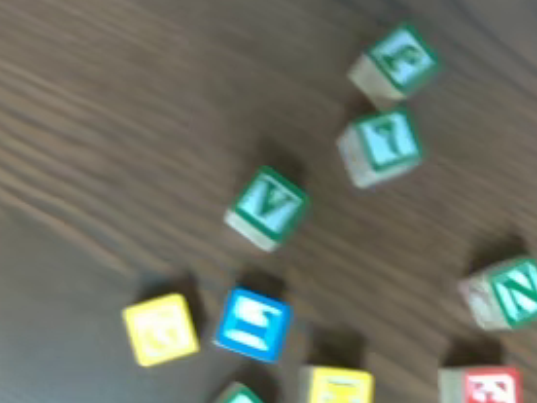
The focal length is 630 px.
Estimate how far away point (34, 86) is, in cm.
35.5
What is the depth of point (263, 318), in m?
0.320
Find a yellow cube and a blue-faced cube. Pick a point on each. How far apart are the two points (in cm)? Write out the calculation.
Yellow cube: pixel (158, 328), depth: about 31.8 cm
Blue-faced cube: pixel (251, 322), depth: about 31.9 cm
Offset in the image plane: about 4.7 cm
Depth offset = 31.9 - 31.8 = 0.1 cm
Total distance = sqrt(offset in the image plane^2 + depth offset^2) = sqrt(4.7^2 + 0.1^2) = 4.7 cm
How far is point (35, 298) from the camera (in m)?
0.346
